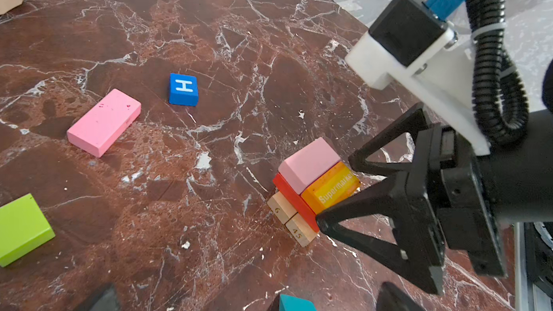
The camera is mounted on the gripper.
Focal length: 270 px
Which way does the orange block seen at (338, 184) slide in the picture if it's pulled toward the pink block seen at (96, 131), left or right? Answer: left
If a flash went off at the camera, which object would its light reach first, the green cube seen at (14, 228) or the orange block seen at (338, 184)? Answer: the green cube
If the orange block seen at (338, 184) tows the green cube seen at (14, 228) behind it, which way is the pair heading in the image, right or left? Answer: right
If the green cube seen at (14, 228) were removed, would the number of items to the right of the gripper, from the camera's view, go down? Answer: no
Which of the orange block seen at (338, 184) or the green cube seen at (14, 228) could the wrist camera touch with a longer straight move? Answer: the orange block
